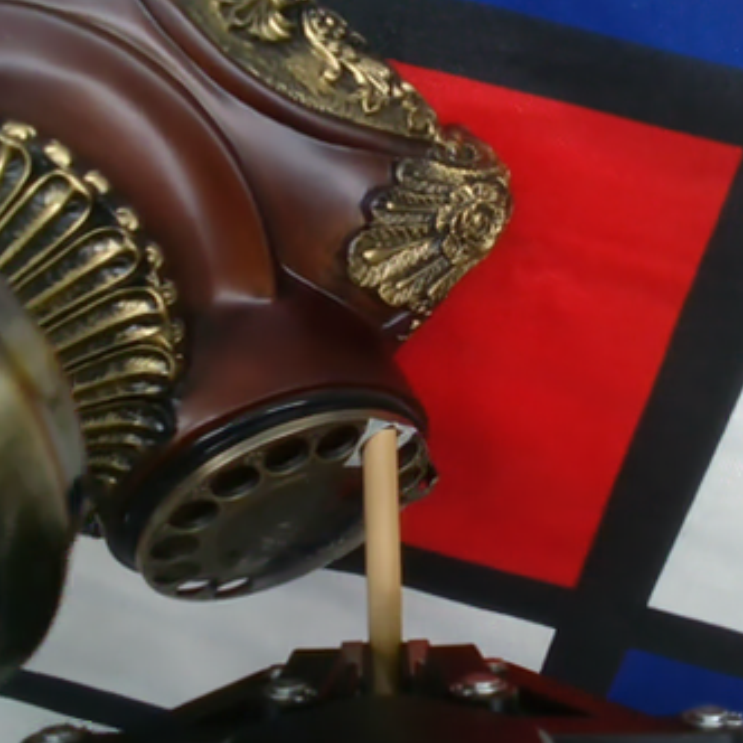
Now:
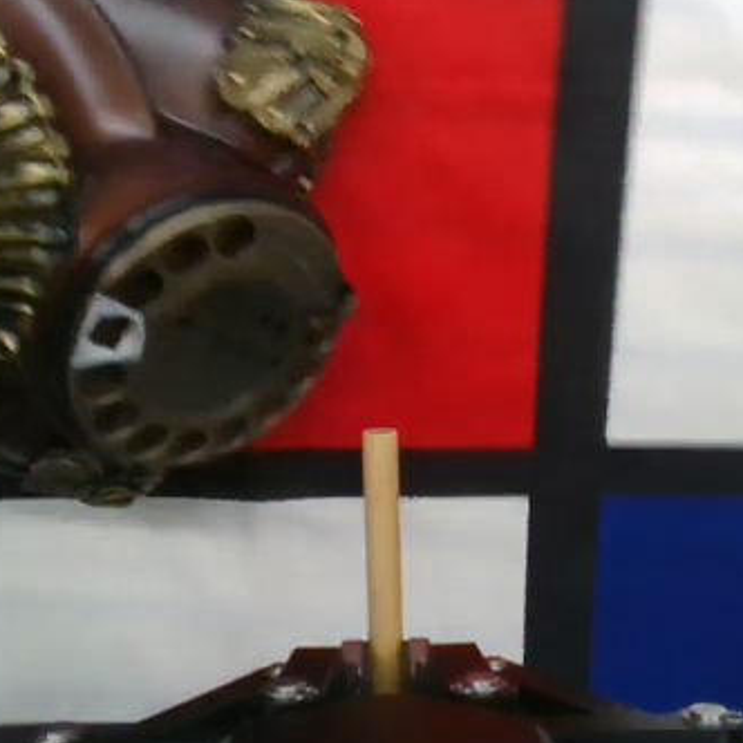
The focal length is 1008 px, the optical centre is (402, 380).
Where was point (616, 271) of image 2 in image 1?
[706, 461]
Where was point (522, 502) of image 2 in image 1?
[548, 634]
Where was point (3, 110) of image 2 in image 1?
[123, 305]
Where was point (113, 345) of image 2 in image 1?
[189, 524]
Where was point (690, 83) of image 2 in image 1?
out of view
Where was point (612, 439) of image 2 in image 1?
[652, 605]
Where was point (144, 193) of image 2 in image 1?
[248, 389]
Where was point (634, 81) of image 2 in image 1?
out of view
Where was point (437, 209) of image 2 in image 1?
[541, 359]
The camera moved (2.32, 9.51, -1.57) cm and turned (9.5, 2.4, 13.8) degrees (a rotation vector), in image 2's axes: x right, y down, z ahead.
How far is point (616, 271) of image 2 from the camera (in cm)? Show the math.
Same point in image 1: (706, 461)
Lens distortion: small
With the camera's turn undone = (706, 461) rotated by (-9.5, -2.4, -13.8) degrees = (697, 558)
Shift in y = 558 - 271 = 287 px
Pixels from centre = 558 - 380 = 178 px
Depth = (focal length * move down - pixels from centre * move ahead) / shift = (1008 * 9.51 - 178 * (-1.57)) / 287 = (9586.08 - (-279.46)) / 287 = 9865.54 / 287 = 34.4 cm
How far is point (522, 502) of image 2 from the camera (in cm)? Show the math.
Same point in image 1: (548, 634)
Lens distortion: small
With the camera's turn undone = (548, 634) rotated by (-9.5, -2.4, -13.8) degrees = (592, 777)
Shift in y = 777 - 502 = 275 px
Pixels from centre = 777 - 380 = 397 px
Depth = (focal length * move down - pixels from centre * move ahead) / shift = (1008 * 9.51 - 397 * (-1.57)) / 275 = (9586.08 - (-623.29)) / 275 = 10209.37 / 275 = 37.1 cm
